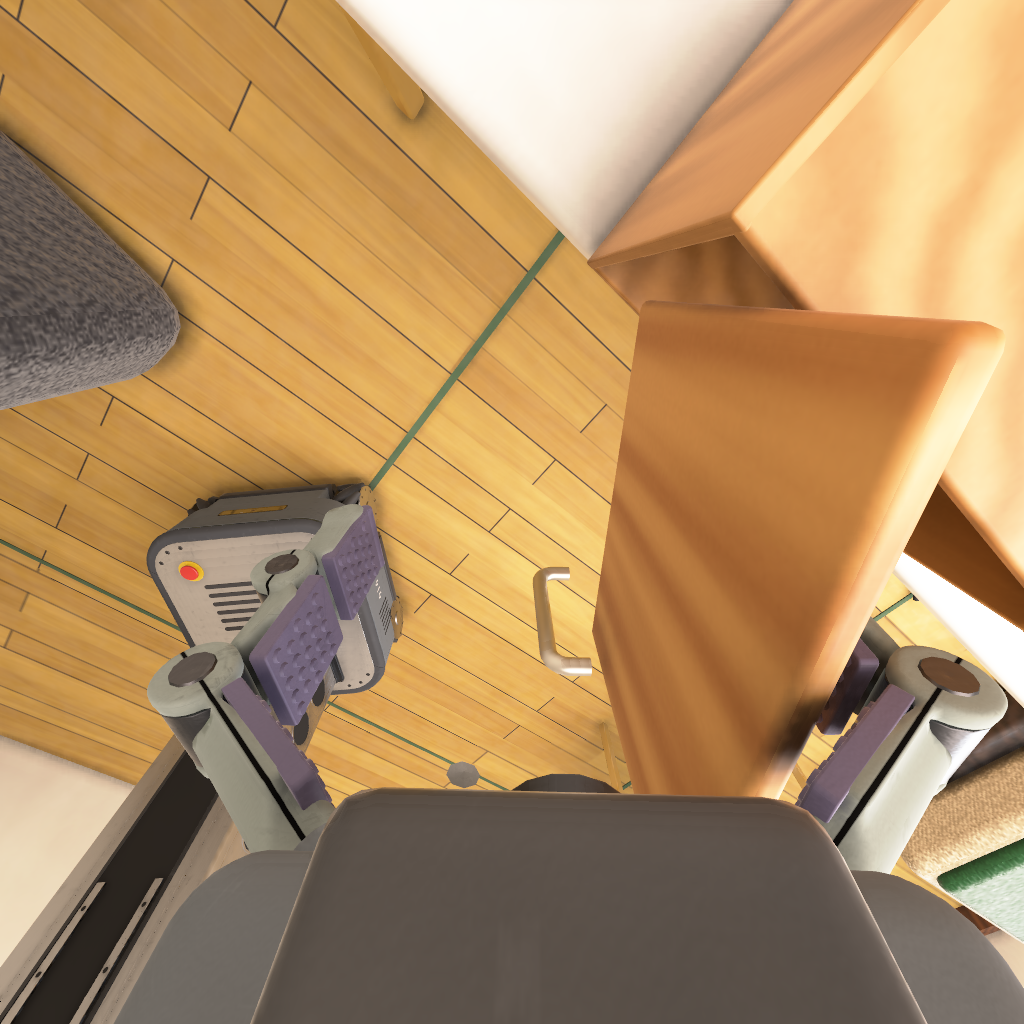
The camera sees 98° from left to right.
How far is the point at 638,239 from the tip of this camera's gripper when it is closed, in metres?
0.099

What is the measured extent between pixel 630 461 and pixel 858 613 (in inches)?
4.35

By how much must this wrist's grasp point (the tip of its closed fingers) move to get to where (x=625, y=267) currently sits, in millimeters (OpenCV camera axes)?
(46, -127, 80)

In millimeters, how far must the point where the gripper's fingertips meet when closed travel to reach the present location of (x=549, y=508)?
977

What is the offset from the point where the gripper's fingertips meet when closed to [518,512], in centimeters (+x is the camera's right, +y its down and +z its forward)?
(0.6, -0.5, 97.6)

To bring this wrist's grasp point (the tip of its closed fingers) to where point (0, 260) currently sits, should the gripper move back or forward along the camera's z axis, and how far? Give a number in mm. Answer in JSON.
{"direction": "forward", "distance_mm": 443}

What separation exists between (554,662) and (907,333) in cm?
16.9

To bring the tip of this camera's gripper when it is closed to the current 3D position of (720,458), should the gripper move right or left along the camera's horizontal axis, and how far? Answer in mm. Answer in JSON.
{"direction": "right", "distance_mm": 38}

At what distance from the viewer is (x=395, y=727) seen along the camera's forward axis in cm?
146.4

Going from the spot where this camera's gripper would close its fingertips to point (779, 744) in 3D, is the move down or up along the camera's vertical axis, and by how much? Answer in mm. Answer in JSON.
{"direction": "down", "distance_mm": 36}

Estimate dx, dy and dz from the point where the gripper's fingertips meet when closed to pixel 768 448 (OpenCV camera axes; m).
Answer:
(0.038, -0.018, -0.056)

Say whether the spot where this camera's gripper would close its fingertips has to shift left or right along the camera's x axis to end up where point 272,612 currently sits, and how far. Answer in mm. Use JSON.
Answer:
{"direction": "left", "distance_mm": 62}

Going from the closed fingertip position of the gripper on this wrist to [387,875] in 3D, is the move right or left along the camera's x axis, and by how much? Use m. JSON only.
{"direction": "left", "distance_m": 0.017}

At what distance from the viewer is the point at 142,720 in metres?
1.428

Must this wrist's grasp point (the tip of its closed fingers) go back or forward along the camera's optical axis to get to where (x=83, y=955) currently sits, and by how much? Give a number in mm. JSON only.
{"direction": "forward", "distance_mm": 376}

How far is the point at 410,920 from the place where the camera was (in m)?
0.023

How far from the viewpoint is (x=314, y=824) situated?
6.6 cm

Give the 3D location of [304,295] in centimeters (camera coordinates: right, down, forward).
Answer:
(-41.7, -43.5, 88.9)

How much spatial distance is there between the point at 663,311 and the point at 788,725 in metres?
0.119

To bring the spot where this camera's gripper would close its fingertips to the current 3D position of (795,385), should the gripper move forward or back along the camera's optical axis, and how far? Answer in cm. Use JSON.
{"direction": "back", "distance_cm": 6.3}
